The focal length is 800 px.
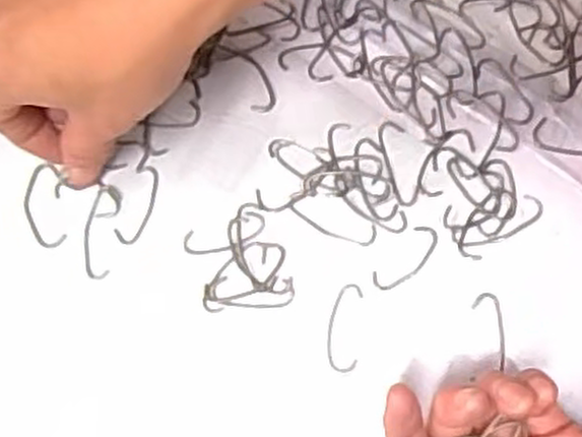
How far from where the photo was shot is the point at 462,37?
355mm

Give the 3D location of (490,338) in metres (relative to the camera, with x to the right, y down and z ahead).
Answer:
(0.083, 0.050, 0.330)

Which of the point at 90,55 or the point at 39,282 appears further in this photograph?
the point at 39,282

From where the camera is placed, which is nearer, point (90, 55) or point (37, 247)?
point (90, 55)

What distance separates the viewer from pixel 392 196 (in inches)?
13.48

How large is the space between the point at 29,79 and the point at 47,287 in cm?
10.7

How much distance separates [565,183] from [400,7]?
10.6cm

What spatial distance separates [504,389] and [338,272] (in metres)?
0.086

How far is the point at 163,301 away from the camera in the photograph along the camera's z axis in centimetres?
33.9

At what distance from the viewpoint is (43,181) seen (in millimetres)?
351

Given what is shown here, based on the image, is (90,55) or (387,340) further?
(387,340)

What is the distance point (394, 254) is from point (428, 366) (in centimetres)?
4.8

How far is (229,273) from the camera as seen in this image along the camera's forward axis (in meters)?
0.339

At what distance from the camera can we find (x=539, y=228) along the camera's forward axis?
0.338 metres

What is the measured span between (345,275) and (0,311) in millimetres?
150

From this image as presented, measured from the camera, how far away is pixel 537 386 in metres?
0.286

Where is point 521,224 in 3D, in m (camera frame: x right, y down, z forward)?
(0.098, 0.002, 0.338)

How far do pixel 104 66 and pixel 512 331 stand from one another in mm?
194

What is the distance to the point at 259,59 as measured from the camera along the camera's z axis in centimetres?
35.3

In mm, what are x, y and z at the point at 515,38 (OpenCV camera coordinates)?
(100, -81, 355)

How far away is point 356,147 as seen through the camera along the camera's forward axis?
34.8 cm
